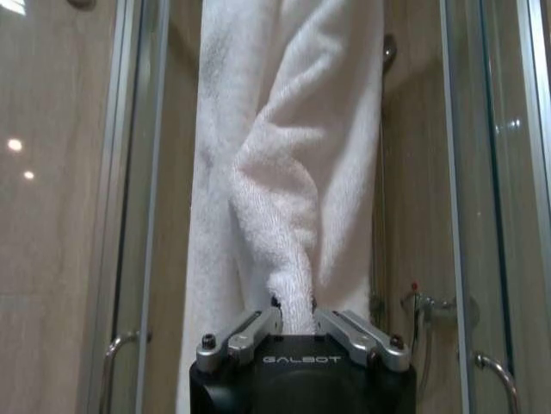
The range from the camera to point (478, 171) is 430 millimeters.
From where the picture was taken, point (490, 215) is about 427 millimeters away.
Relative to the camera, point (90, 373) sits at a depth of 772 millimeters.
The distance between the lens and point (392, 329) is 978 millimeters.
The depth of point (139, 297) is 516 millimeters.
